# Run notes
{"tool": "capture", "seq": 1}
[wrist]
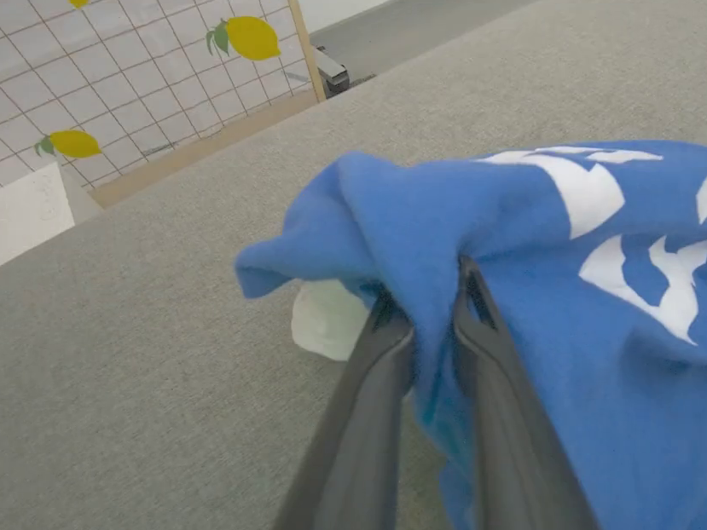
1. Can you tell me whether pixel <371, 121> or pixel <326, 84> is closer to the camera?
Pixel <371, 121>
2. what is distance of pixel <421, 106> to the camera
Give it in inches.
11.8 inches
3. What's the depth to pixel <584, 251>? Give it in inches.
4.8 inches
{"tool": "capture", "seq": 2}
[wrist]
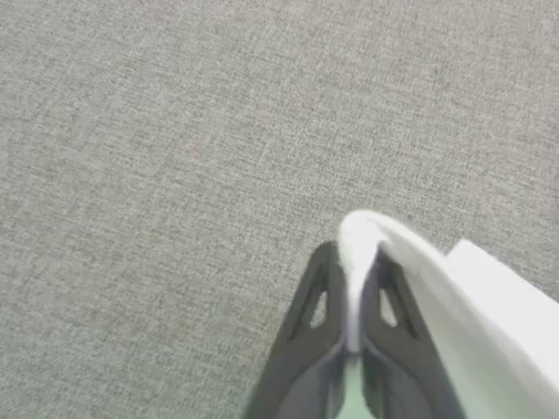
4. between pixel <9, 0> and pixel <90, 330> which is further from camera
Pixel <9, 0>
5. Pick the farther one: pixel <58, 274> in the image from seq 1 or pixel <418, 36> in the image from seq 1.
Pixel <418, 36> in the image from seq 1
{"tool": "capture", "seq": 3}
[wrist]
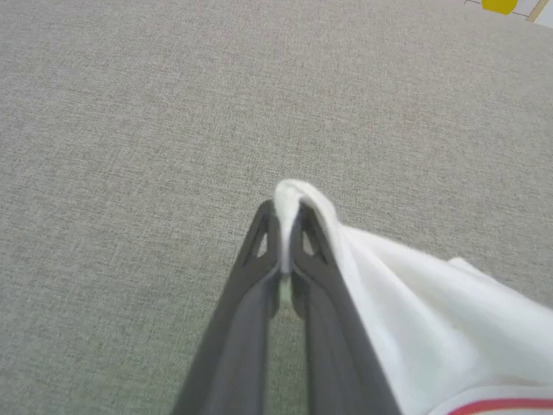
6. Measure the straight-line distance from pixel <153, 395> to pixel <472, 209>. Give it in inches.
6.3 inches
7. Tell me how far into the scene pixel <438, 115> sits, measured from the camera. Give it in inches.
8.3 inches
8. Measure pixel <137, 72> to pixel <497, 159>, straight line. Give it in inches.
8.1 inches
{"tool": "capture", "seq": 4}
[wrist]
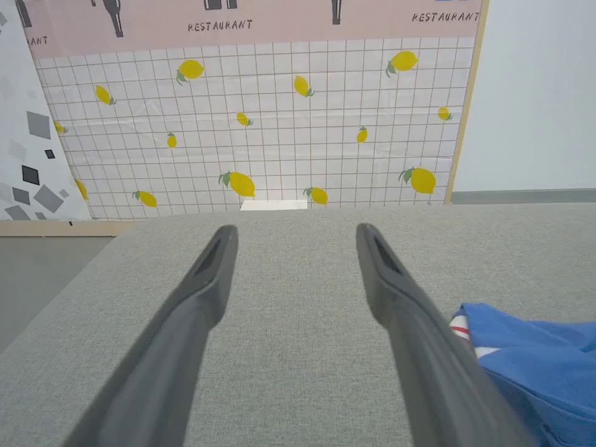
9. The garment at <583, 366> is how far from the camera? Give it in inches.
7.9 inches
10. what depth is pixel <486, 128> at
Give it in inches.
38.8 inches
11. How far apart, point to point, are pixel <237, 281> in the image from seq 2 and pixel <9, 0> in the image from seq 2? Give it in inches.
5.3 inches
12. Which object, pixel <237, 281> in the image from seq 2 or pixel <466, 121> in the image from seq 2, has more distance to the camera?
Pixel <466, 121> in the image from seq 2
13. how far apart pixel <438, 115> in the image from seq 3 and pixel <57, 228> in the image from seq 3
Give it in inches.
8.1 inches
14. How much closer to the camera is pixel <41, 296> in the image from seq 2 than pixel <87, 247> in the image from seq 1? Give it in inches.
5.1 inches
